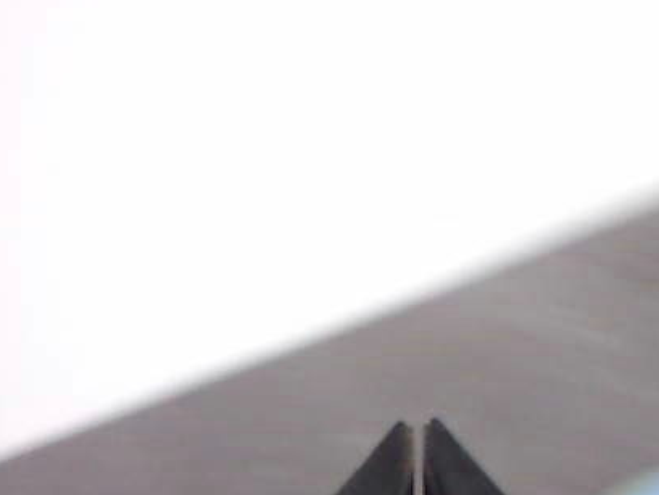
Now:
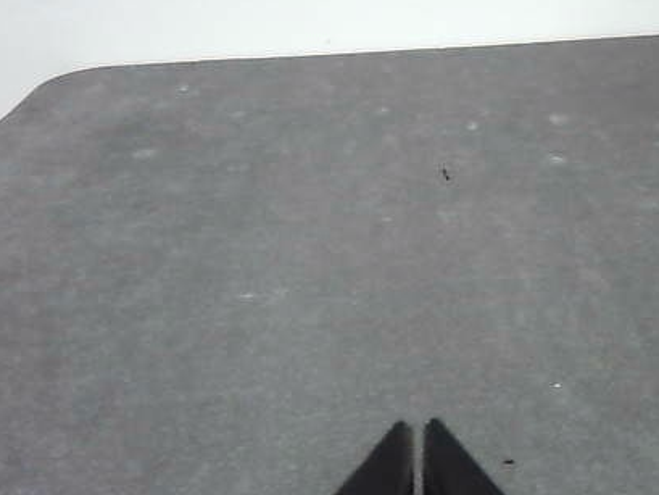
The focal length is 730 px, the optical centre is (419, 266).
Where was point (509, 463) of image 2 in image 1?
out of view
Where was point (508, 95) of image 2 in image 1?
[291, 420]
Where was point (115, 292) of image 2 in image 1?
out of view
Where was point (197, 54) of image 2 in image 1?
out of view
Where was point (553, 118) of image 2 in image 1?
[334, 439]
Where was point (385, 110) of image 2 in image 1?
[184, 476]
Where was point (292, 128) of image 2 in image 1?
out of view
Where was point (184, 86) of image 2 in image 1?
out of view
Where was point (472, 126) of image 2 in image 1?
[267, 474]
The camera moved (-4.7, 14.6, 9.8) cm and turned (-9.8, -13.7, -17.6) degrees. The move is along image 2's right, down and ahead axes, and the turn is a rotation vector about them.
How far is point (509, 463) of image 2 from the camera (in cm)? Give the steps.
In image 1: out of view, so can't triangulate
Depth by eye ≈ 27.1 cm
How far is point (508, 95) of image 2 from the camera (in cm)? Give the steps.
In image 1: (291, 420)
Lens distortion: small
Corrected for the turn = (291, 420) rotated by (9.8, 13.7, 17.6) degrees = (445, 275)
Shift in y = 275 - 95 = 180 px
Pixels from centre = 275 - 266 = 9 px
Depth = (focal length × move down - pixels from centre × move ahead) / shift = (730 × 14.6 - 9 × 9.8) / 180 = (10658 - 88.2) / 180 = 10569.8 / 180 = 58.7 cm
